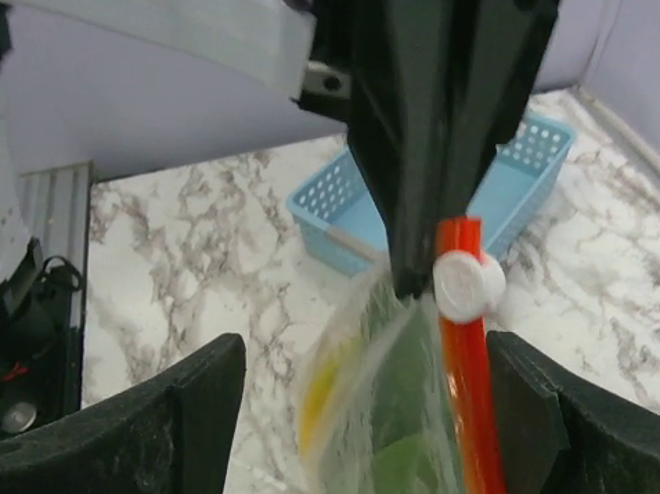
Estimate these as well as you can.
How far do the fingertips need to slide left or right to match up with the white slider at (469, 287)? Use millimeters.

I'd say 25 mm to the right.

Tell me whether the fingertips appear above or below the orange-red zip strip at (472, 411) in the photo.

In the photo, the fingertips are above the orange-red zip strip at (472, 411).

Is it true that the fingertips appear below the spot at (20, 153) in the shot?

Yes.

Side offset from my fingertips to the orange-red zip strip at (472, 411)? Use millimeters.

My estimate is 26 mm to the right.

